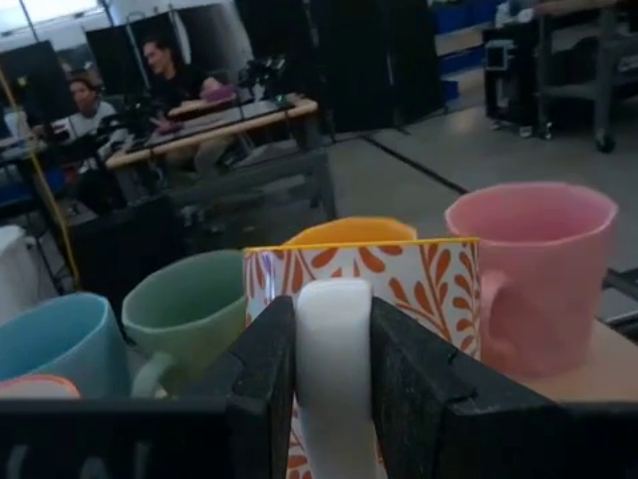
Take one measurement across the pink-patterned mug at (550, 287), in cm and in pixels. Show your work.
Physical size ≈ 11.9 cm
Edges: (523, 182), (572, 368)
Apparent size = √((572 - 523)² + (368 - 182)²) = 192 px
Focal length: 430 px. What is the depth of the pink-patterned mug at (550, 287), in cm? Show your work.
Distance from the camera = focal length × physical size / apparent size = 430 × 11.9 / 192 = 26.7 cm
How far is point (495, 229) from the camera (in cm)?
28.4
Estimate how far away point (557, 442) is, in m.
0.038
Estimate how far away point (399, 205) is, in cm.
295.9
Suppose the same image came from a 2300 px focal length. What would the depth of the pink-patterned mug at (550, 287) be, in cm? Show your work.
Distance from the camera = focal length × physical size / apparent size = 2300 × 11.9 / 192 = 142.6 cm
